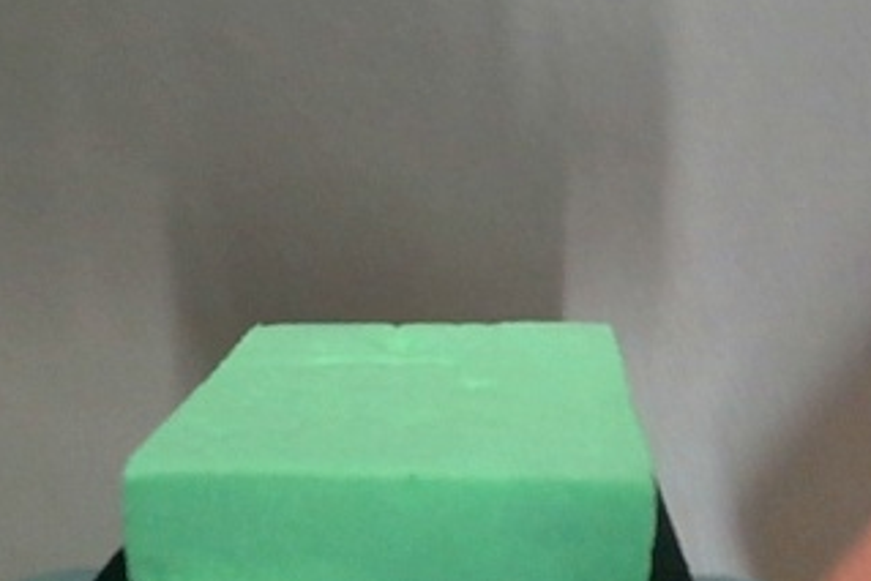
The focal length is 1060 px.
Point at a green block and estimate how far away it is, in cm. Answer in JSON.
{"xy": [386, 525], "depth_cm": 11.4}
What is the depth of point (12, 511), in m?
0.21
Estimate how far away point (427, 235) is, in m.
0.20
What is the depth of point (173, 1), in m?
0.20
